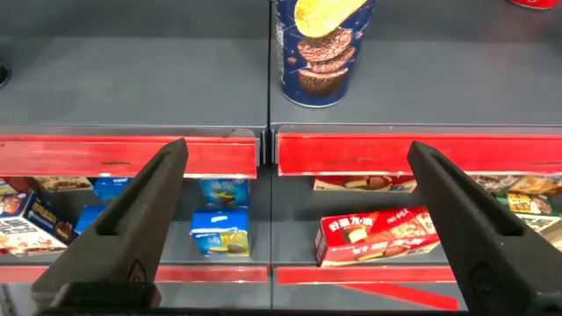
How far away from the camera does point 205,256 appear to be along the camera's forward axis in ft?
1.872

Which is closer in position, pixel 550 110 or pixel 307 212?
pixel 550 110

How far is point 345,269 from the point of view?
1.873 feet

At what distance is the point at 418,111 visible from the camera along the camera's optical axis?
0.260 metres

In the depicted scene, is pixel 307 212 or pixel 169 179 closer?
pixel 169 179

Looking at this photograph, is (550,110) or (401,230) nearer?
(550,110)

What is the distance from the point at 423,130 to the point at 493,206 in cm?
17.9

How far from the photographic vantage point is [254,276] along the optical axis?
57.3 centimetres

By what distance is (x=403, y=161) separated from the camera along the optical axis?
25.7 cm

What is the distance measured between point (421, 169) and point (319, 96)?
0.495 ft

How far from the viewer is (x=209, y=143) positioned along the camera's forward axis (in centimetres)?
24.7

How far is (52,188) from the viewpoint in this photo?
635 millimetres

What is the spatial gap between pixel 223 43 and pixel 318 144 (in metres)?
0.171

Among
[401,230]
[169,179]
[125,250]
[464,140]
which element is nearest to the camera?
[125,250]

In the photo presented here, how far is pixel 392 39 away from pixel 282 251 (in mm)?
438

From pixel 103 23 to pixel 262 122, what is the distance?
0.262m

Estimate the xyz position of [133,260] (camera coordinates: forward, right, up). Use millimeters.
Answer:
(75, -39, -27)

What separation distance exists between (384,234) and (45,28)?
0.566 m

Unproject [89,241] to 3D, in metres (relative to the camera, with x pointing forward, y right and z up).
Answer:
(0.073, -0.049, -0.022)

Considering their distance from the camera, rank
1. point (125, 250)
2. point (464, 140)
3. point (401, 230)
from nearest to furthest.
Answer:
point (125, 250)
point (464, 140)
point (401, 230)

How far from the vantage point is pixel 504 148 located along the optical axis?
25.0cm

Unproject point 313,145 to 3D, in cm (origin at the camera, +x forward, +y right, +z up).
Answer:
(24.8, 2.9, 1.1)

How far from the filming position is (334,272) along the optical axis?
573 millimetres
